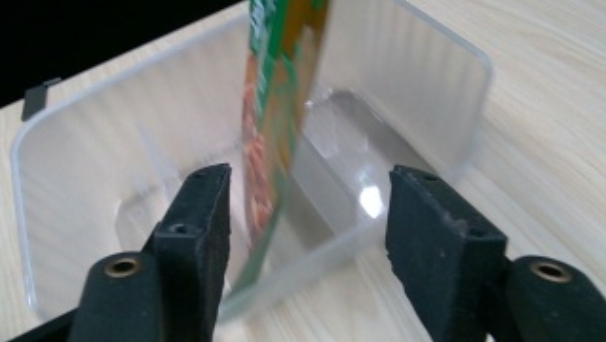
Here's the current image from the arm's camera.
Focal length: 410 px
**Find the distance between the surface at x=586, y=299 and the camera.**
The camera sees the surface at x=586, y=299 at a depth of 0.064 m.

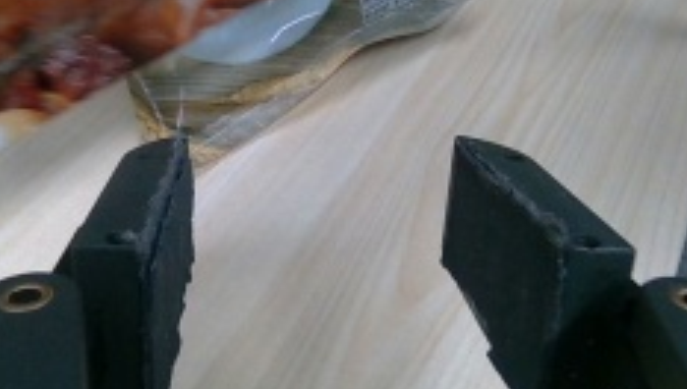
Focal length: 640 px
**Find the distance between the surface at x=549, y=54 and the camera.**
The camera sees the surface at x=549, y=54 at a depth of 0.276 m.

